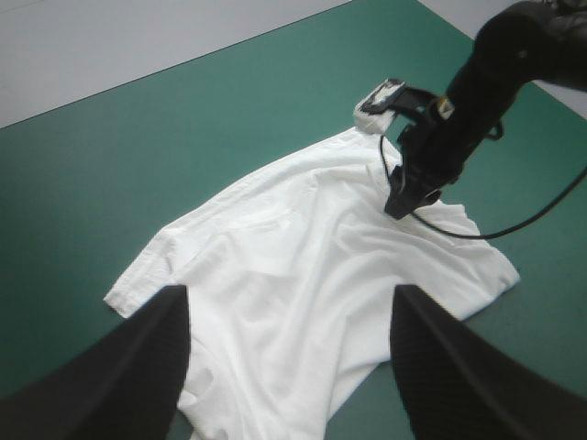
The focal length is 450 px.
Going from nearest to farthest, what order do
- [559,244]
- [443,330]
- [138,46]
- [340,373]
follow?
1. [443,330]
2. [340,373]
3. [559,244]
4. [138,46]

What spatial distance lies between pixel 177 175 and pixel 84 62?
0.28m

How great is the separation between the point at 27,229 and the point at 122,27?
1.360 ft

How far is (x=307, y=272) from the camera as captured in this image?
0.55 m

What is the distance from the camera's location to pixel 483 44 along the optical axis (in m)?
0.39

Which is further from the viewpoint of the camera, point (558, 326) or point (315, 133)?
point (315, 133)

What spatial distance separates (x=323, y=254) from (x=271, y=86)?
0.31 m

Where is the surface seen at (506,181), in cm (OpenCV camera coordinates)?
(31.4, -2.2, 66.1)

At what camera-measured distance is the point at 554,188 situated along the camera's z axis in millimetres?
662

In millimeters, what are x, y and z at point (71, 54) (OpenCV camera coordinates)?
(-352, -231, 740)

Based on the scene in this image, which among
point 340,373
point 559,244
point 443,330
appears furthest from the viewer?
point 559,244

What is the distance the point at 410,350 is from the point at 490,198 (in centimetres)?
59.4

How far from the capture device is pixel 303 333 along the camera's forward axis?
0.51 metres

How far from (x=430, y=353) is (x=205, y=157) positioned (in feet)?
1.88

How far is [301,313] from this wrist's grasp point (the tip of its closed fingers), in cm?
41.0

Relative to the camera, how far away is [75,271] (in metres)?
0.53

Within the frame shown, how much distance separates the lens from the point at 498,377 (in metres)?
0.07

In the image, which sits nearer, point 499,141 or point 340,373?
point 340,373

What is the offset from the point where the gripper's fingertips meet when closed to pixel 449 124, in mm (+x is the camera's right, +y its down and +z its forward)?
(158, -105, 336)

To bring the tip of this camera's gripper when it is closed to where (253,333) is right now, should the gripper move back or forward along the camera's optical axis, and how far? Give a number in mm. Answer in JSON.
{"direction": "forward", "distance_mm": 380}

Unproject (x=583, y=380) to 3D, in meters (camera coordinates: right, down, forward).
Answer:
(0.323, 0.202, 0.503)

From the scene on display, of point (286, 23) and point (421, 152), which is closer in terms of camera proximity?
point (421, 152)

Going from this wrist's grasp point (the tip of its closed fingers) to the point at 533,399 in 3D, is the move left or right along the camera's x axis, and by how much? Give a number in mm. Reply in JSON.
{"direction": "right", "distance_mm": 35}

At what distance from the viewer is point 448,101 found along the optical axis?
17.72 inches

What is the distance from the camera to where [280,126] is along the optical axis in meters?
0.69

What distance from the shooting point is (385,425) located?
1.508ft

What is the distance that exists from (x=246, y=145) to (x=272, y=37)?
0.856 ft
